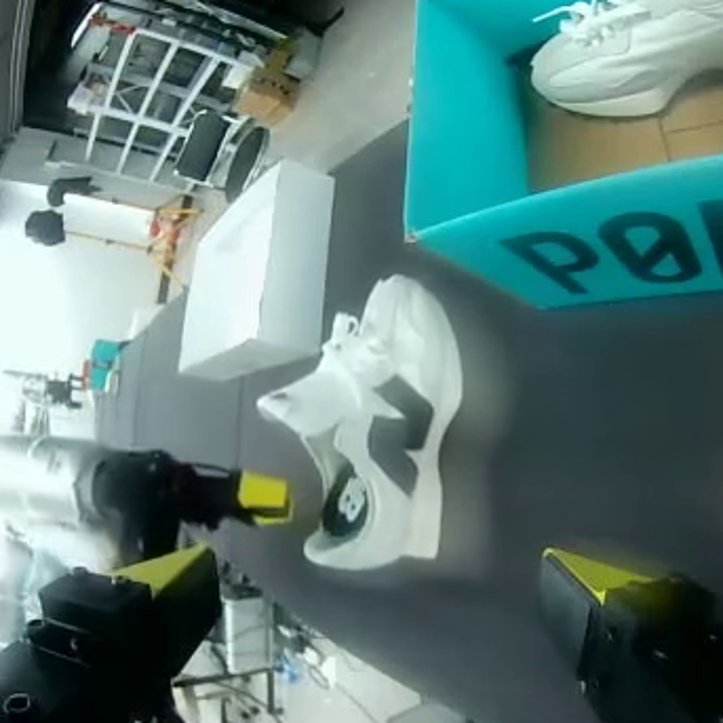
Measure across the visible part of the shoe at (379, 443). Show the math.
Actual size ≈ 24.6 cm
Endpoints: (338, 316), (416, 557)
Apparent size = √((416 - 338)² + (557 - 316)²) = 253 px
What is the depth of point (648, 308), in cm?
28.5
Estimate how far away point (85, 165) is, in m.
3.679
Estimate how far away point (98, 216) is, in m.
3.863
